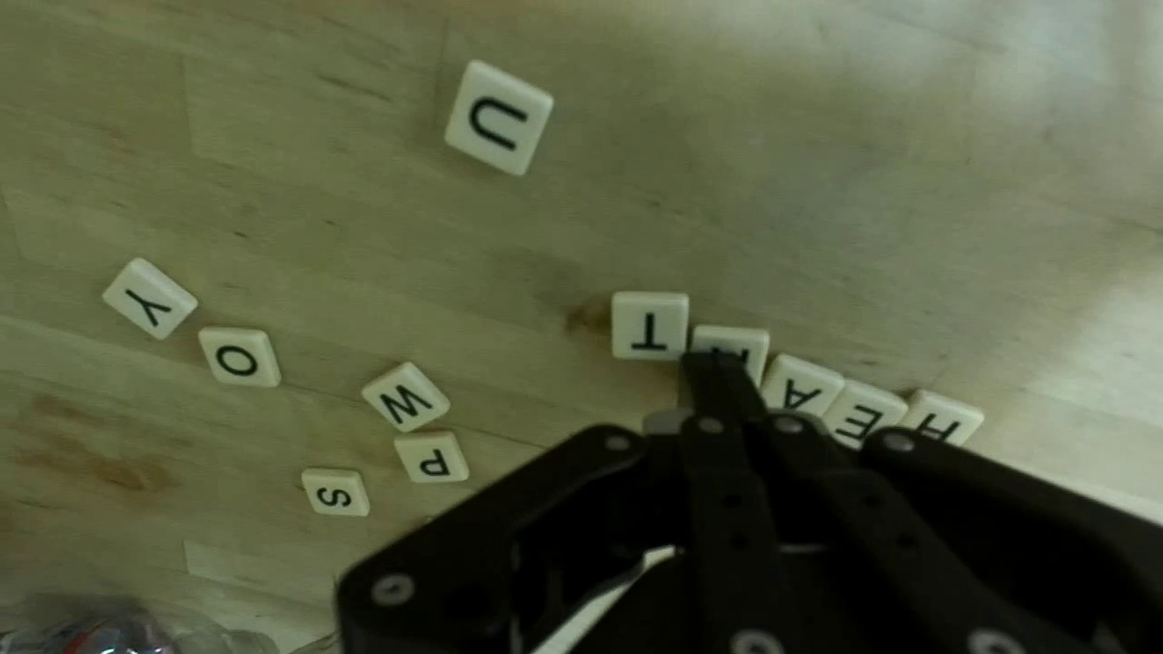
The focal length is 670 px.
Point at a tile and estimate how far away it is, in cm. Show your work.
Pixel: (801, 383)
Edges: (765, 375), (834, 400)
Apparent size = √((834 − 765)² + (400 − 375)²) = 73 px
Actual size ≈ 2.0 cm
Depth = focal length × actual size ÷ apparent size = 670 × 2.0 ÷ 73 = 18.4 cm
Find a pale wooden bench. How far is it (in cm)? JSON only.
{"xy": [299, 191], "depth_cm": 16.0}
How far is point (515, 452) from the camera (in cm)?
20.5
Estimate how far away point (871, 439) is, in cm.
12.2
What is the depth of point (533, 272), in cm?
16.6
